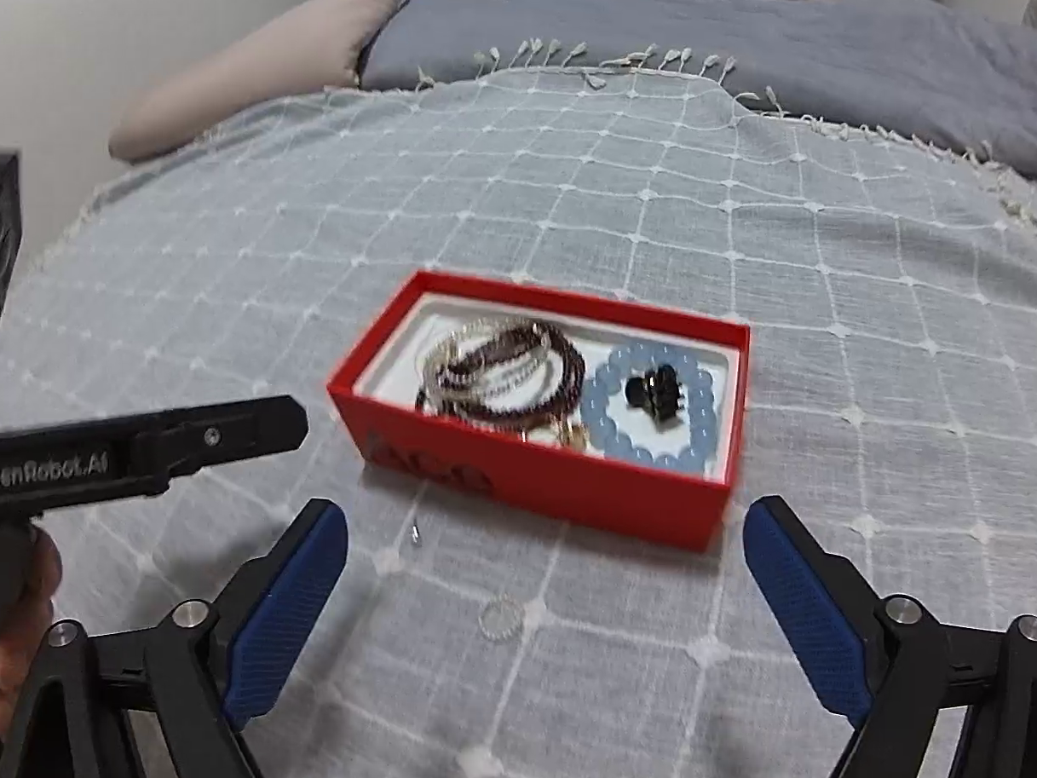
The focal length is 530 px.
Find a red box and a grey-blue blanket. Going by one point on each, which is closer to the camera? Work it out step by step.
Red box: at (545, 492), depth ≈ 21.7 cm
Grey-blue blanket: at (801, 48), depth ≈ 71.1 cm
Comparison: 21.7 < 71.1
Closer: red box
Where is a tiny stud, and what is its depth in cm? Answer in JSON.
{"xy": [417, 534], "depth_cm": 23.2}
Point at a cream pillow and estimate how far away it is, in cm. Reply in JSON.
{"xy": [264, 74], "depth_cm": 72.0}
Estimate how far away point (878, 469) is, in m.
0.23
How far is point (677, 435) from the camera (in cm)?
21.7
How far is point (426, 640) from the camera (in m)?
0.20
